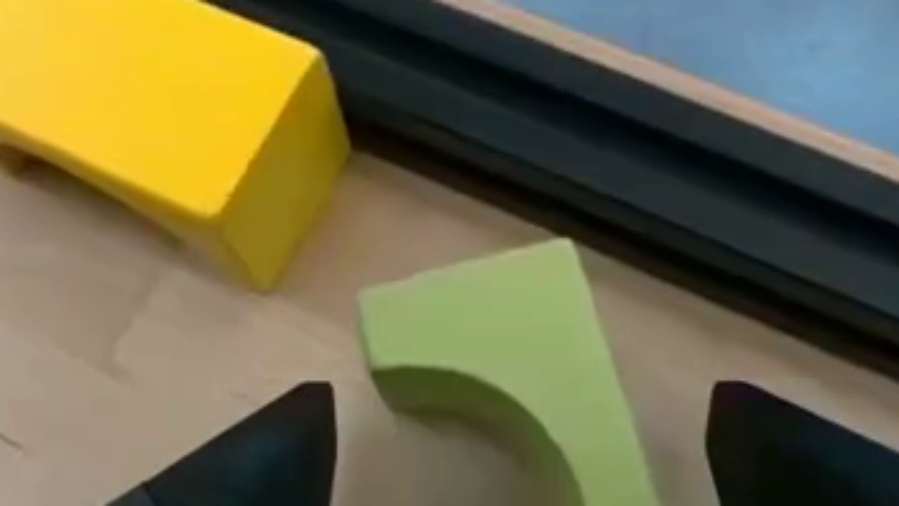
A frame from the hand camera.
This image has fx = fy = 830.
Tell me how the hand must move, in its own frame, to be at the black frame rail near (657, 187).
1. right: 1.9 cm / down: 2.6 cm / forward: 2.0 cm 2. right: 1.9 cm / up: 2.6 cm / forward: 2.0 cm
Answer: 2.
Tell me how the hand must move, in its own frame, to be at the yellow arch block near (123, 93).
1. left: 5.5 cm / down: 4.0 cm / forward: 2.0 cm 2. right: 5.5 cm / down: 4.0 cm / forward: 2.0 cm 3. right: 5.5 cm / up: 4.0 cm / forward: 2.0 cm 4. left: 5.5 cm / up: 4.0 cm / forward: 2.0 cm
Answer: 4.
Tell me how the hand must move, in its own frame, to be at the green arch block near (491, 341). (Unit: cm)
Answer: Left: 0.5 cm / up: 1.3 cm / back: 0.3 cm.
